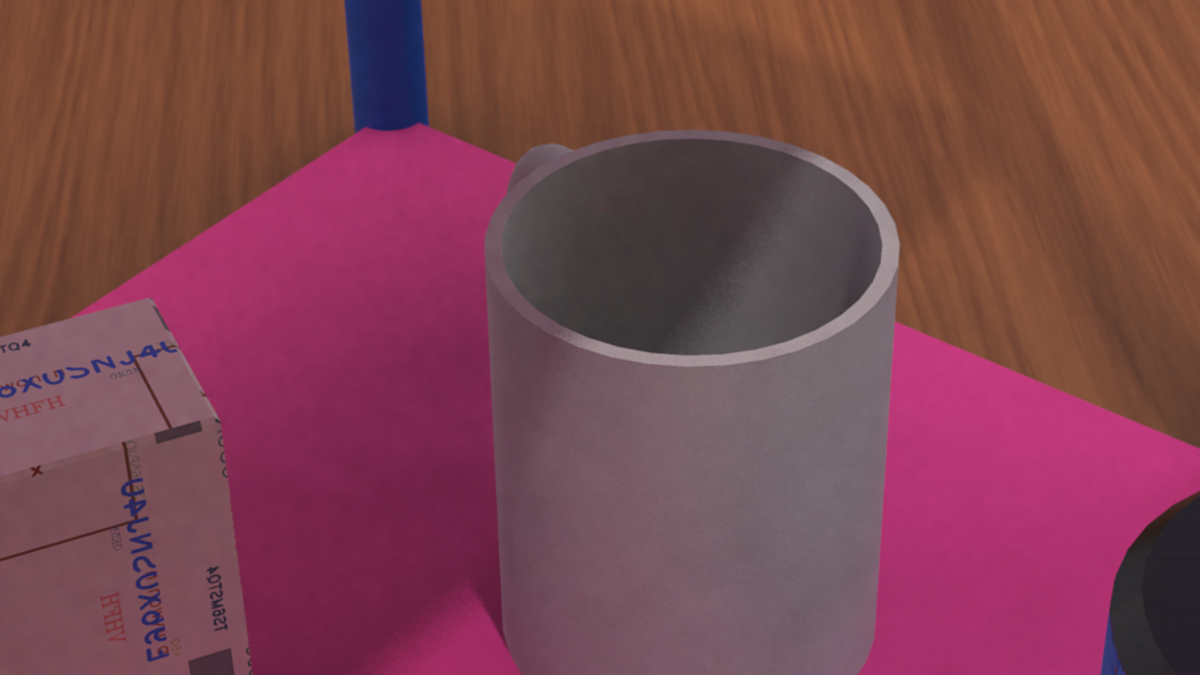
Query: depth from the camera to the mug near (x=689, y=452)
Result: Estimated at 45.6 cm.
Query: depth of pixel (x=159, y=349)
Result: Estimated at 44.9 cm.
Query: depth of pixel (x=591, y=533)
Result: Estimated at 47.3 cm.
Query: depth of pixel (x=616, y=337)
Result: Estimated at 52.5 cm.
